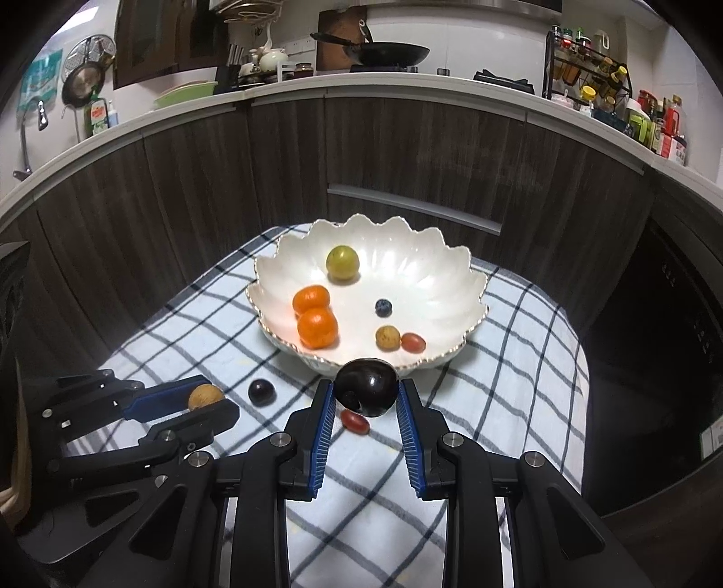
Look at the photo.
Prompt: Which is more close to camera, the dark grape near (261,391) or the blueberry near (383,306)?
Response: dark grape

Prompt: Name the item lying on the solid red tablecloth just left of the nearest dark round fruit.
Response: The tablecloth is white with dark checks, not solid red; a small dark round fruit lies there.

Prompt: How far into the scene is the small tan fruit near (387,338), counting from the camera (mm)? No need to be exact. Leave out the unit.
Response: 297

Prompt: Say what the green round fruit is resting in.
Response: The green round fruit is in the white scalloped dish.

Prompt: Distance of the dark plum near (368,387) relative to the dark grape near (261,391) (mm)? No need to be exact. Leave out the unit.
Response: 183

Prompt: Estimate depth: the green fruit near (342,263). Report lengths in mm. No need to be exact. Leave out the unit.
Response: 370

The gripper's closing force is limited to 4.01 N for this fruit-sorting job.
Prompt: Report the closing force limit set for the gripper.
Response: The gripper's closing force limit is 4.01 N.

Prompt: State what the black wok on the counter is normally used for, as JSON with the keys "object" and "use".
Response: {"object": "wok", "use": "frying and stir-frying food"}

